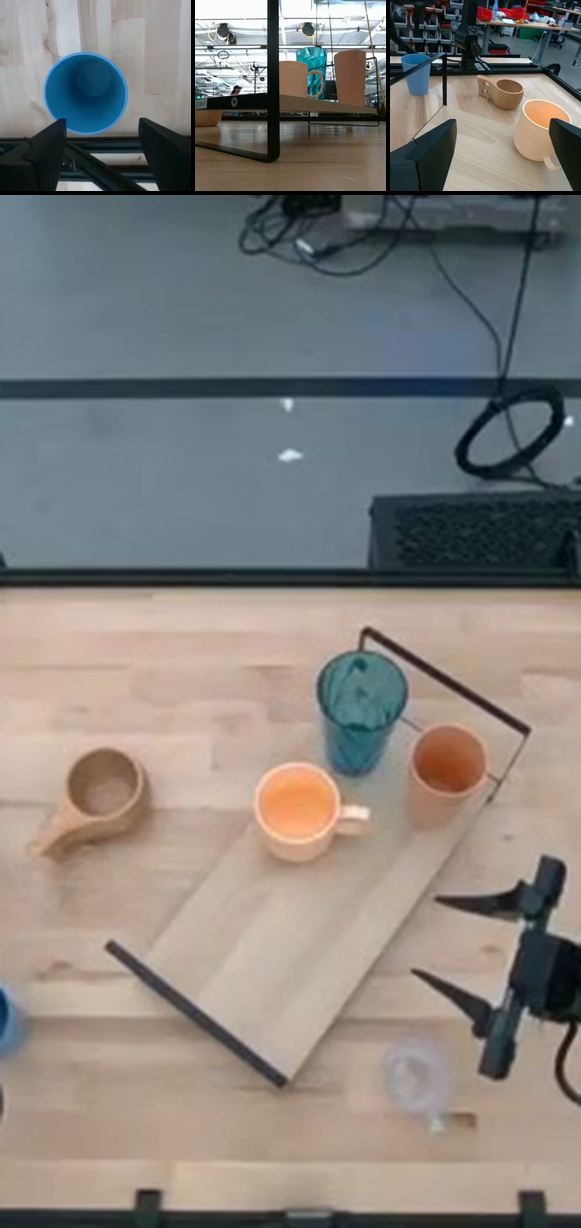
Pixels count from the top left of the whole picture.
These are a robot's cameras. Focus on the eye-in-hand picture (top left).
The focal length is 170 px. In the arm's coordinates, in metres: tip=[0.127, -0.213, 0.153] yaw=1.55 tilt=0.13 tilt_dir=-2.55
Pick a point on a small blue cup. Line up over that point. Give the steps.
Small blue cup: pixel (85, 92)
Going straight down, the gripper lands at: (102, 84)
Gap right in the picture ≈ -0.026 m
Gap up in the picture ≈ -0.013 m
Picture right, in the arm's axes = (cos(yaw), sin(yaw)) = (cos(1.55), sin(1.55)) = (0.021, 1.000)
Picture up, in the arm's axes = (-sin(yaw), cos(yaw)) = (-1.000, 0.021)
Move = gap right × picture right + gap up × picture up = -0.026 × (0.021, 1.000) + (-0.013) × (-1.000, 0.021) = (0.012, -0.026) m
New position = tip + move = (0.127, -0.213) + (0.012, -0.026) = (0.139, -0.239) m
Length of the move = √(0.012² + (-0.026)²) = 0.029 m
Lined up before the move (within 0.02 m)? 0.029 ≥ 0.02, so no
